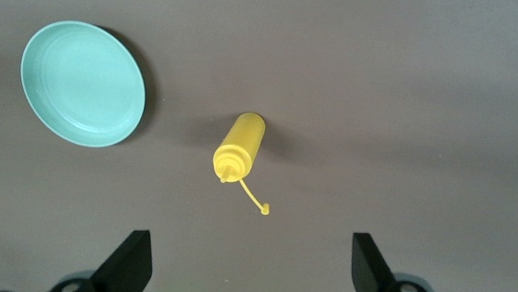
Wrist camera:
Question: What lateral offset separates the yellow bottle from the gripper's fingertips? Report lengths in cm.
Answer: left: 3.7 cm

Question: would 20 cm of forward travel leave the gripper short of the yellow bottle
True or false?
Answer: true

